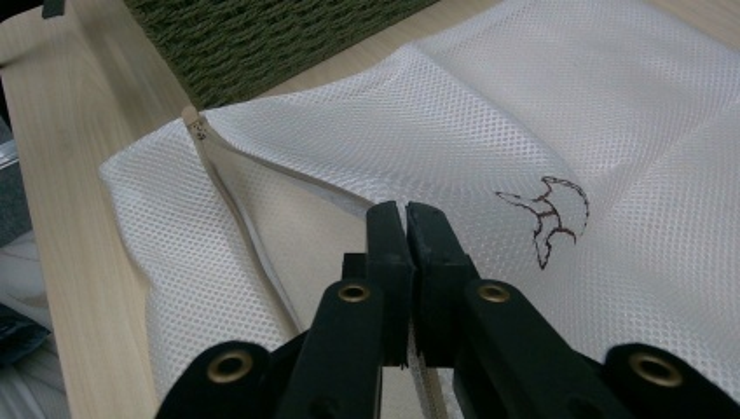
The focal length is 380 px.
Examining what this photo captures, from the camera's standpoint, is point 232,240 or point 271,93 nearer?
point 232,240

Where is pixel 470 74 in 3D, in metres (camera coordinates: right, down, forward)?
(0.081, -0.108, 0.304)

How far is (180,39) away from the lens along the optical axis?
25.2cm

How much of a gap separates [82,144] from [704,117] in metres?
0.480

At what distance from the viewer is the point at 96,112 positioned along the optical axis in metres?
0.333

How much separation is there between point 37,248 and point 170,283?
4.78 inches

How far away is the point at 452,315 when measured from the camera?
0.256ft

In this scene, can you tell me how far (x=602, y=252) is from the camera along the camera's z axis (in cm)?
23.0

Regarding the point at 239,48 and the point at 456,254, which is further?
the point at 239,48

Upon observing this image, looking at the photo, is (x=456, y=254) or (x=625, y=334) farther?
(x=625, y=334)

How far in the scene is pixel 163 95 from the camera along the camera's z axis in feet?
1.107

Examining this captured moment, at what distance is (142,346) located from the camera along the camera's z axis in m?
0.232

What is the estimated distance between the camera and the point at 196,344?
21.7cm

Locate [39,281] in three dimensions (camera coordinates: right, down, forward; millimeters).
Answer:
(-293, 65, 335)

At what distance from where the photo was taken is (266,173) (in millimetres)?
267

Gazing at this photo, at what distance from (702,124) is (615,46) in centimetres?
8.9

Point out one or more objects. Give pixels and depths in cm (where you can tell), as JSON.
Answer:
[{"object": "mesh bag", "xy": [524, 112]}, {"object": "basket", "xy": [262, 34], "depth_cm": 28.2}]

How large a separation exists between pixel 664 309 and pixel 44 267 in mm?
394
